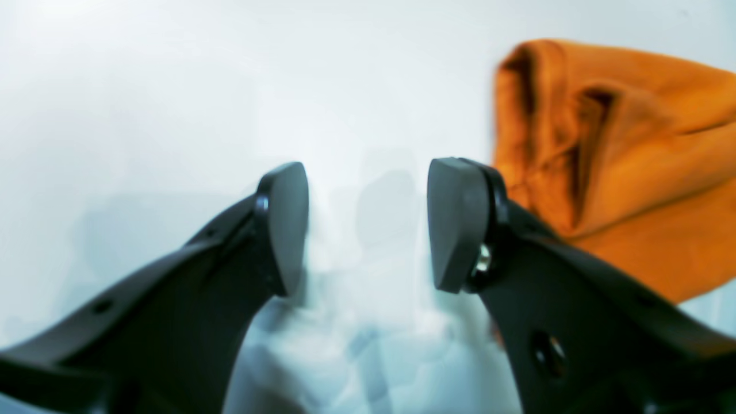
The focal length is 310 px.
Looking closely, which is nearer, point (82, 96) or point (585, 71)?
point (82, 96)

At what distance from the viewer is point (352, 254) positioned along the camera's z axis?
0.14 meters

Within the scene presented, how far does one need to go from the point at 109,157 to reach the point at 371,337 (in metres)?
0.12

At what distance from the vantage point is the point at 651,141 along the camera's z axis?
16.8 centimetres

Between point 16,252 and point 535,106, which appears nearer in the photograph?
point 16,252

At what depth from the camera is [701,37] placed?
0.641ft

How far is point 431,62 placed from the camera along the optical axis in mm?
145

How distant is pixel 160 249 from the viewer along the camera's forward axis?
0.385ft

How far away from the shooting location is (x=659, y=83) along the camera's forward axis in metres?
0.17

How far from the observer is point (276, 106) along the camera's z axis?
127 mm

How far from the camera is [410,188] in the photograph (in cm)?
14.3

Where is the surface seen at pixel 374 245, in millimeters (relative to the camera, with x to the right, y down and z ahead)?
(0, 16, 140)

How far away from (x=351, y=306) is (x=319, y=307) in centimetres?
1.4

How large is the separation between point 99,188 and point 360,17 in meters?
0.12

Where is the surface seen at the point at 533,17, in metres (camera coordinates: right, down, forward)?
(0.082, -0.099, 0.160)

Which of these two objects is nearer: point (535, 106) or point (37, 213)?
point (37, 213)

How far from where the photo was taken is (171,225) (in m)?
0.12

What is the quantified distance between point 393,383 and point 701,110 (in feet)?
0.77

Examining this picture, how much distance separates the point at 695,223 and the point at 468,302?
0.520ft

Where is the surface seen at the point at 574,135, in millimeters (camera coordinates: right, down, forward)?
(103, -38, 161)

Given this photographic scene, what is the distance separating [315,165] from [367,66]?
0.05 metres
